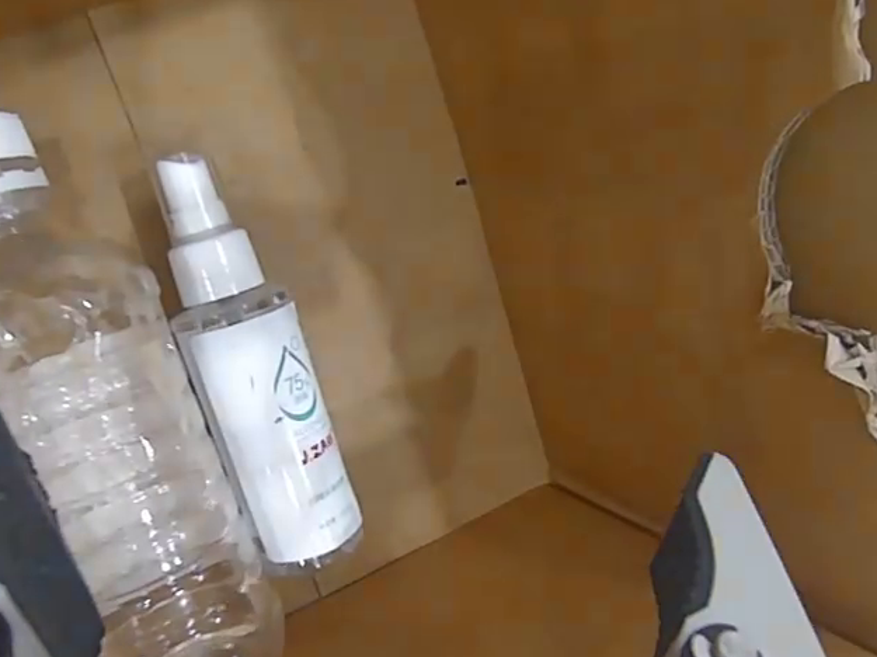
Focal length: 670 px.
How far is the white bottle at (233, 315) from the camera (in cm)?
20.9
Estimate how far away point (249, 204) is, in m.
0.230
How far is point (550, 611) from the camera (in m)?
0.227
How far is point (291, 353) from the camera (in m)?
0.211
